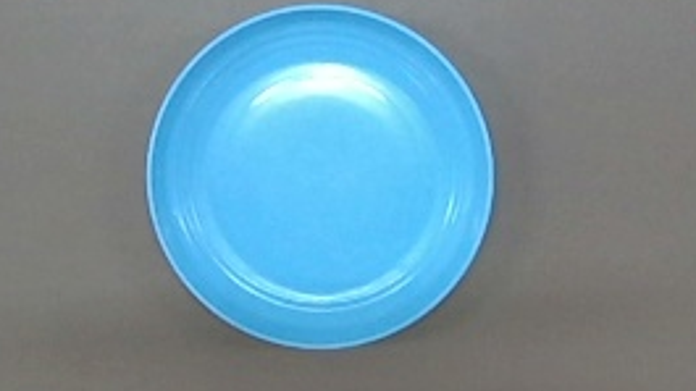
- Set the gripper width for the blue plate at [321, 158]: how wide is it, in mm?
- 197mm
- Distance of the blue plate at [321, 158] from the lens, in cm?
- It's roughly 59.7cm from the lens.
